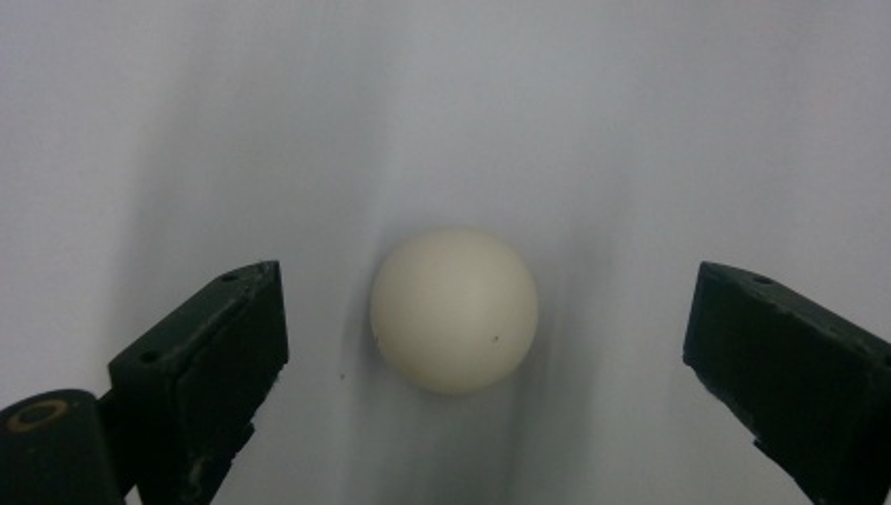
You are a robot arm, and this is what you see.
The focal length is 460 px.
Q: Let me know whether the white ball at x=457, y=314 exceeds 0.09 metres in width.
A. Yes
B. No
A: B.
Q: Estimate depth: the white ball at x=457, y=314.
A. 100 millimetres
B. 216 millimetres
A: A.
